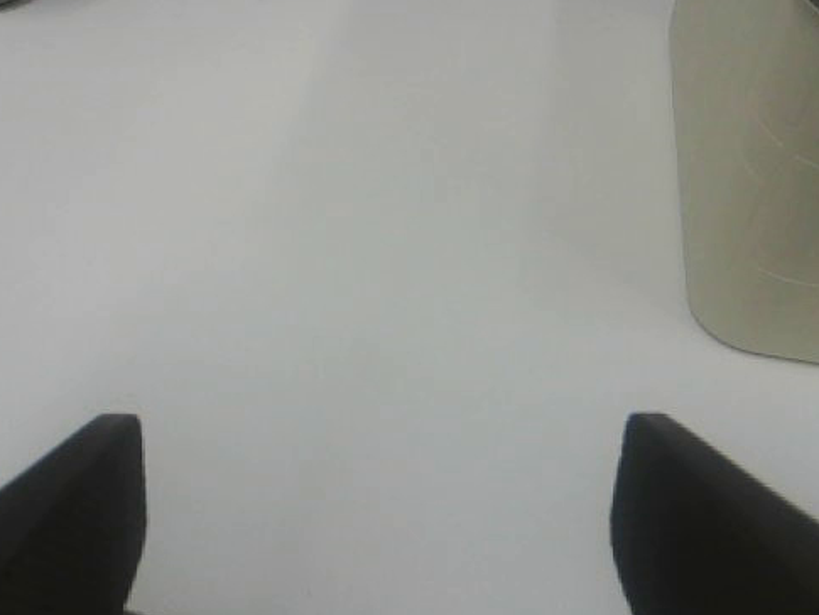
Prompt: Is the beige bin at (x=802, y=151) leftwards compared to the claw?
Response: no

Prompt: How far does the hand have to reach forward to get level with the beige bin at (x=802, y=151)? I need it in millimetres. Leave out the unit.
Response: 157

